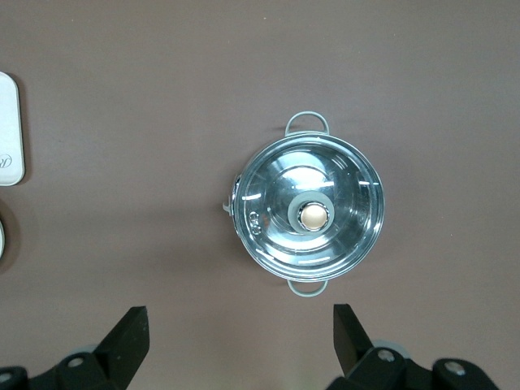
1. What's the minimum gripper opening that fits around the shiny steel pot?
24.3 cm
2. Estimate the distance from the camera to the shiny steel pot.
45.6 cm
